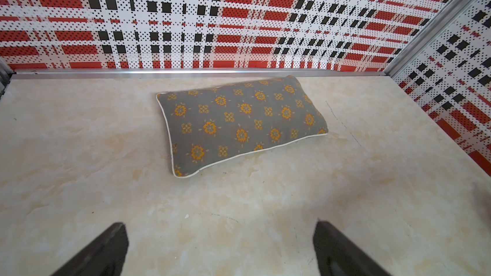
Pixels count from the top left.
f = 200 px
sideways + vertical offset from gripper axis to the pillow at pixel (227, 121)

1.5cm right; 8.1cm down

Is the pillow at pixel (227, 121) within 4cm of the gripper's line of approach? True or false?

False

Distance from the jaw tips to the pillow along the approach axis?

27.3cm

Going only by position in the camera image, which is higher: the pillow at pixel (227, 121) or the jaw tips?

The pillow at pixel (227, 121)

